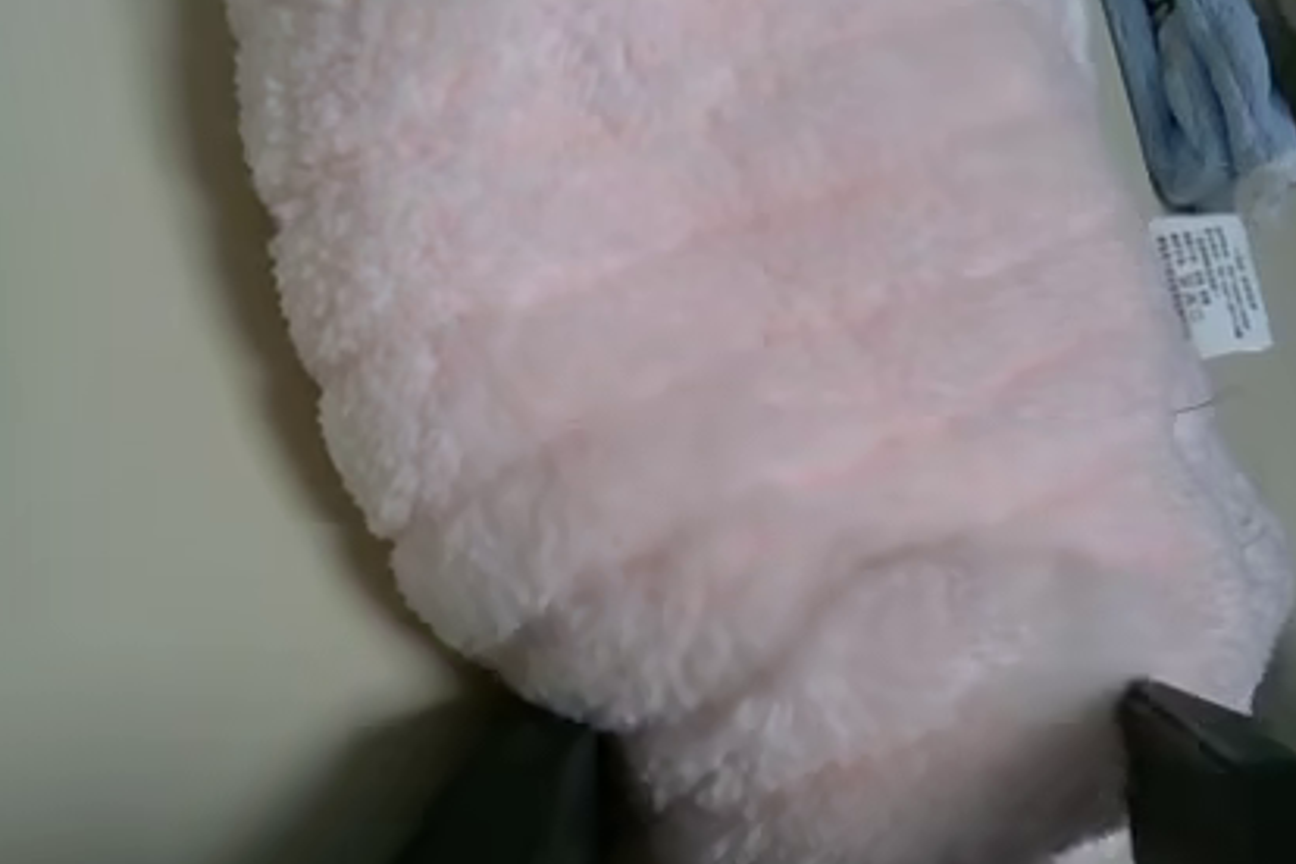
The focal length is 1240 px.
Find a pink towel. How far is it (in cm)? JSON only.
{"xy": [737, 336], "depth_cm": 11.4}
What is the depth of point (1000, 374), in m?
0.13
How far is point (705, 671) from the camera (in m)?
0.11
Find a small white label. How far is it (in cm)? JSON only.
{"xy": [1203, 252], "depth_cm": 21.4}
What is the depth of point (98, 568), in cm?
8.8
